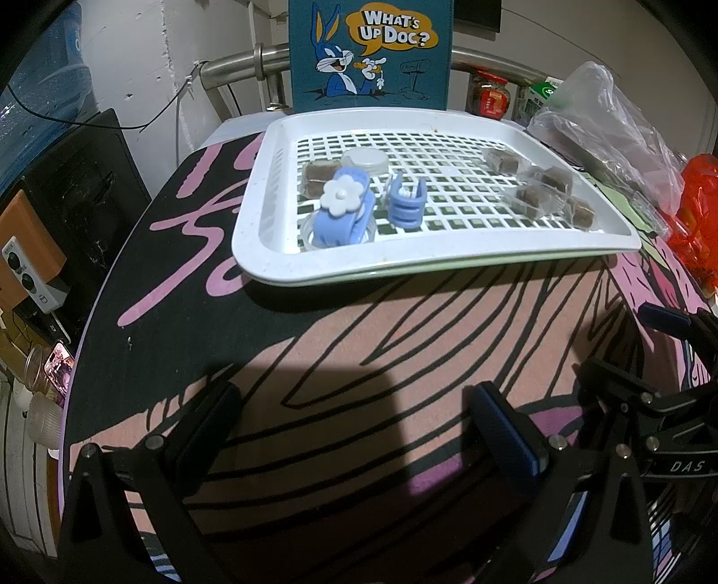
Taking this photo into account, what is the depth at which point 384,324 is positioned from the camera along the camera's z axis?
0.135 meters

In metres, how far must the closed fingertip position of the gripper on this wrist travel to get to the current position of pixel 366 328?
0.024

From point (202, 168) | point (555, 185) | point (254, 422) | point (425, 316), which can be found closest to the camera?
point (254, 422)

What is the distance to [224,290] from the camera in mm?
147

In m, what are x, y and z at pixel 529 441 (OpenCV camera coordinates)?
(0.052, 0.042, 0.063)

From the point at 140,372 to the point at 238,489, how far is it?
0.085 m

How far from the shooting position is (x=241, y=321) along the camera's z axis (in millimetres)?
135

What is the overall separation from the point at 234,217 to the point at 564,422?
9.84 inches

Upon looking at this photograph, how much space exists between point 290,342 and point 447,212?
13.0 cm

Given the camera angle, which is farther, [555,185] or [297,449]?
[555,185]

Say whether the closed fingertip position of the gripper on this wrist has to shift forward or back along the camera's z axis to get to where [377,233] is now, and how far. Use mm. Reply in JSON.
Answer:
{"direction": "forward", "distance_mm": 27}

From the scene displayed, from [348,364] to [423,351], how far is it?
0.036m

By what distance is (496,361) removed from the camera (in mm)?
121

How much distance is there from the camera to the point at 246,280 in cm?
15.1

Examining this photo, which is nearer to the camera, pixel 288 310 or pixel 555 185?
pixel 288 310

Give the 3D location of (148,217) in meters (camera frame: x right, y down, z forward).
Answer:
(-0.199, -0.082, 0.200)

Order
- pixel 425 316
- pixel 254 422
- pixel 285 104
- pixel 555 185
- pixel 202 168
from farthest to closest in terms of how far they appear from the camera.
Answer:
pixel 285 104 > pixel 202 168 > pixel 555 185 > pixel 425 316 > pixel 254 422

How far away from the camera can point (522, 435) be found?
6.7cm

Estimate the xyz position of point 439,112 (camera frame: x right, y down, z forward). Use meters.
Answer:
(0.103, -0.232, 0.266)

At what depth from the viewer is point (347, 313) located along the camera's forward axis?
139mm

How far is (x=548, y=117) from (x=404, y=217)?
429mm

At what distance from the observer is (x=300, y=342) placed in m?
0.129

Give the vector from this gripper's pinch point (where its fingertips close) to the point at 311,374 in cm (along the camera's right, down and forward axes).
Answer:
(-1.9, -0.3, -1.1)

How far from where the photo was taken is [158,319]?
0.442ft

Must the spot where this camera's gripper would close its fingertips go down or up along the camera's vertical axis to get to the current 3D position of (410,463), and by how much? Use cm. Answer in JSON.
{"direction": "down", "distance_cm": 2.9}

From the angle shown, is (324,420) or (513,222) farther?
(513,222)
